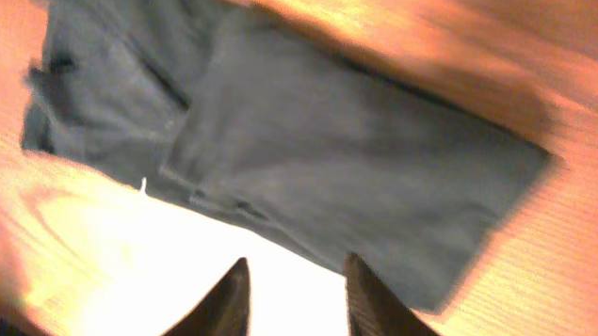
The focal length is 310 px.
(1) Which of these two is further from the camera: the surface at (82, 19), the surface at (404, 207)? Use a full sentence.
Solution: Checking the surface at (82, 19) against the surface at (404, 207), the farther from the camera turns out to be the surface at (82, 19).
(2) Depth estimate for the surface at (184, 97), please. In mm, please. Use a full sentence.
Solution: Seen from the camera, the surface at (184, 97) lies at a depth of 219 mm.
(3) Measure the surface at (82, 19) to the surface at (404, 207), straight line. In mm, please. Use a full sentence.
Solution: The surface at (82, 19) and the surface at (404, 207) are 271 mm apart.
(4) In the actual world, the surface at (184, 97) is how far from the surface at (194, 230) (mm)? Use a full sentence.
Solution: The distance of the surface at (184, 97) from the surface at (194, 230) is about 105 mm.
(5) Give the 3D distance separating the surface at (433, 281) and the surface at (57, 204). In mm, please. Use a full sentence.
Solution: The estimated distance from the surface at (57, 204) to the surface at (433, 281) is 328 mm.
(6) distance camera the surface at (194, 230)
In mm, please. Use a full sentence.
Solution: The surface at (194, 230) lies at roughly 246 mm from the camera.
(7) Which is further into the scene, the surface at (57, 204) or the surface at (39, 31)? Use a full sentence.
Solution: Between the surface at (57, 204) and the surface at (39, 31), the one lying at greater depth is the surface at (57, 204).
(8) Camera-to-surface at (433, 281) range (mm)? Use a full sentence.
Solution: The surface at (433, 281) is at a depth of 202 mm.
